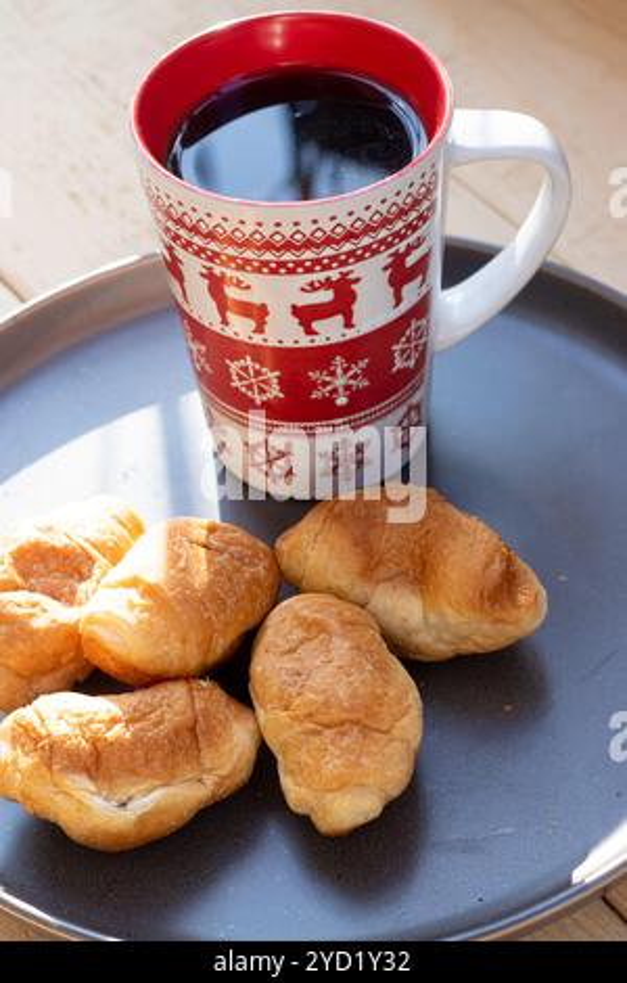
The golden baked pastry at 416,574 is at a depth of 23.4 inches.
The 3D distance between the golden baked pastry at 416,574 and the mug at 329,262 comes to 3.7 inches.
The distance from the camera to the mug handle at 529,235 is 24.6 inches.
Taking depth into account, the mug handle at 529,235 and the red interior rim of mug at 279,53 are 3.7 inches apart.
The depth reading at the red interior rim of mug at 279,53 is 24.2 inches.
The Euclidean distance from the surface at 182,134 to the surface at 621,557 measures 7.1 inches.
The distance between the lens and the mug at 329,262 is 22.3 inches.
